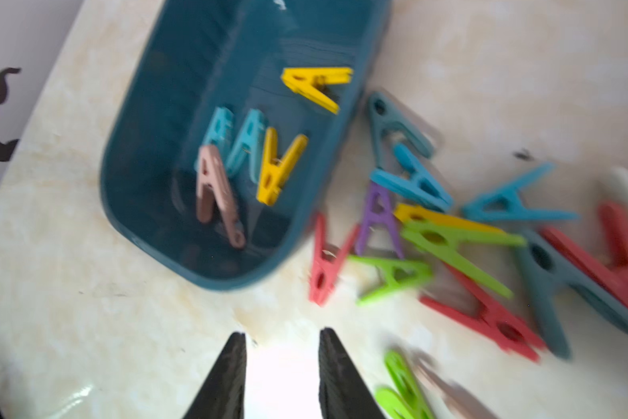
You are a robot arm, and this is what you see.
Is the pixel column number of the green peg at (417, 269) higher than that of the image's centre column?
yes
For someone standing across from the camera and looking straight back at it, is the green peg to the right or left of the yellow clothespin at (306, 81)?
left
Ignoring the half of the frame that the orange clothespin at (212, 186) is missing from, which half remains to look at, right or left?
left
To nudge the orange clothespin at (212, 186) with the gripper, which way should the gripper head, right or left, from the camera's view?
left
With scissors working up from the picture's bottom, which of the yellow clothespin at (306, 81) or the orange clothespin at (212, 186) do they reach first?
the orange clothespin
